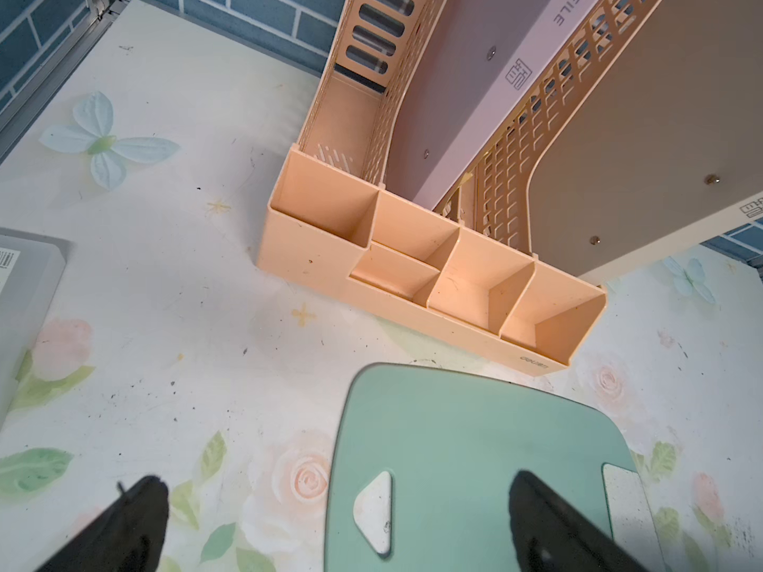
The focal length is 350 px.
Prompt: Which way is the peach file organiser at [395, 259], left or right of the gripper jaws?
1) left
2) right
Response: 2

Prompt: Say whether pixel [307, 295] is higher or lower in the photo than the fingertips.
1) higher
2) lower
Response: 1

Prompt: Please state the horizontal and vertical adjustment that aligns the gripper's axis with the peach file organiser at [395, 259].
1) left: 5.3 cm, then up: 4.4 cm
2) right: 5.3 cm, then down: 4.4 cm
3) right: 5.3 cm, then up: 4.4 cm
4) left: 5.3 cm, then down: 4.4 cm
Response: 2

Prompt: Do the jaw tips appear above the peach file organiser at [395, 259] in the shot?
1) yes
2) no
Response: 2

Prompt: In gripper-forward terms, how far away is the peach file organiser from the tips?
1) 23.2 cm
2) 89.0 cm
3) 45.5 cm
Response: 1

